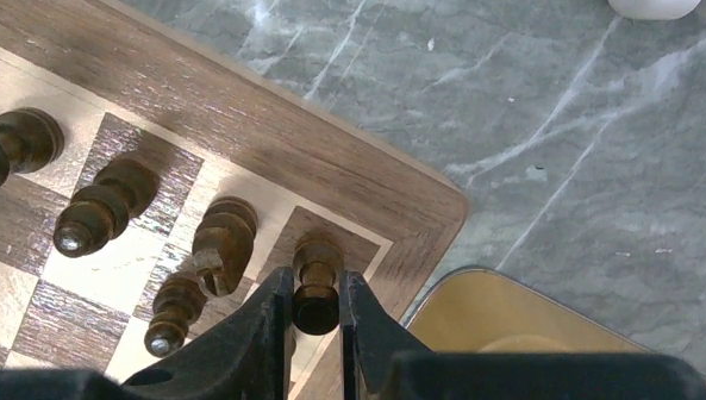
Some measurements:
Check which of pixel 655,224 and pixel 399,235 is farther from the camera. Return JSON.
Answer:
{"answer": "pixel 655,224"}
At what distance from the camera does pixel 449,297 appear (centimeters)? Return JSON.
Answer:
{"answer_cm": 19.4}
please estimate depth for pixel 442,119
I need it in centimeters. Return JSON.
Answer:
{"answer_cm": 18.3}
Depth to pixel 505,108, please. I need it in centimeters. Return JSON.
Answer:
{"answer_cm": 18.4}
